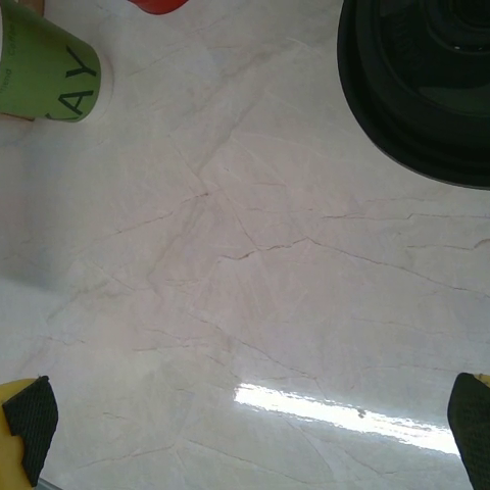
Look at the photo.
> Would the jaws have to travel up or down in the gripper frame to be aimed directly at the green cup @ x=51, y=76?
Up
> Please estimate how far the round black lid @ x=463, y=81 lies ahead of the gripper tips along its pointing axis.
34mm
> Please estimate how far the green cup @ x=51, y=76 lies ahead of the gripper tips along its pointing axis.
241mm
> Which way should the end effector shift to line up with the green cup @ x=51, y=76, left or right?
Left
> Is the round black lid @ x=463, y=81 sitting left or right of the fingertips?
Right
